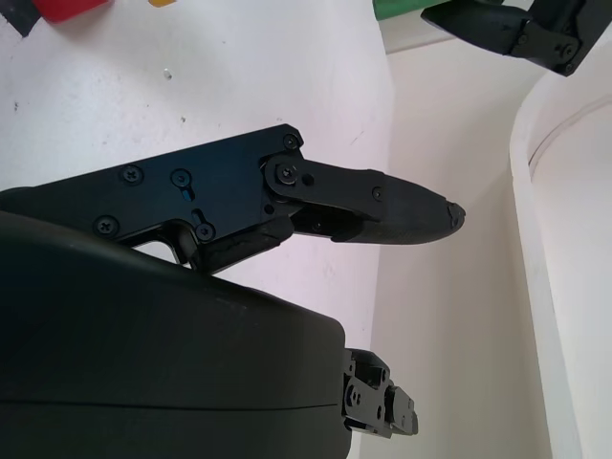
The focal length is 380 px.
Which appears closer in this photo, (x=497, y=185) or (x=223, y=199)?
(x=223, y=199)

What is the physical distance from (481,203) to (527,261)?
274 mm

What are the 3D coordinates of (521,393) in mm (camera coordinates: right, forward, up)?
(321, 575, -252)

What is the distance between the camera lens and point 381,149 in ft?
2.33

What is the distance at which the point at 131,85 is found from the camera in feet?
0.64

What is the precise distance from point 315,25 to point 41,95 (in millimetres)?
361

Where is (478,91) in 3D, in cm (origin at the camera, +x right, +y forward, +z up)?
(46.3, 104.9, 39.1)

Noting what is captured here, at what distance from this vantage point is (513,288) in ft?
2.20

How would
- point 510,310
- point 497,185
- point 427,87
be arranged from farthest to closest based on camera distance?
point 427,87 > point 497,185 > point 510,310

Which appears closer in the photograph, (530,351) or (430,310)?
(530,351)

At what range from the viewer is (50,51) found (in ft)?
0.52

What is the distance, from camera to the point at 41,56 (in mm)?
154

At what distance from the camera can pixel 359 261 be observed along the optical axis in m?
0.56

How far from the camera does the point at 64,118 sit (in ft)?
0.53

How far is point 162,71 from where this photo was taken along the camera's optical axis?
0.21m

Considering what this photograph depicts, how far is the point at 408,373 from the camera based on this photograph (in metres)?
0.65

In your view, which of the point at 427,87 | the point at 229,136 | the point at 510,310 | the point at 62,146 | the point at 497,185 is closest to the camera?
the point at 62,146

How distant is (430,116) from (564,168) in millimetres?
358

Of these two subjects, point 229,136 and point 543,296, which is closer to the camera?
point 229,136

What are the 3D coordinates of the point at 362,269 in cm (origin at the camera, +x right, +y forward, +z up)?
(7.5, 58.0, -6.0)

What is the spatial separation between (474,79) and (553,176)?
0.38 m

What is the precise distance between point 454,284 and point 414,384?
205 millimetres

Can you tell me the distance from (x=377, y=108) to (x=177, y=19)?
0.52 meters
